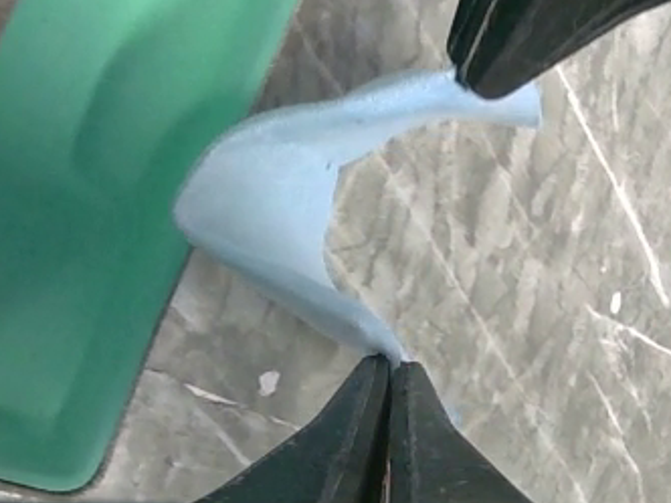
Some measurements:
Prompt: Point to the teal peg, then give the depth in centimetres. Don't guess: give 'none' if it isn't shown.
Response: none

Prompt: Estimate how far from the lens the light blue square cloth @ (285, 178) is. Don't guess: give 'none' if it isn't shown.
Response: Around 16 centimetres.

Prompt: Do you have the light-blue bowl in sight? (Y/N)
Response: N.

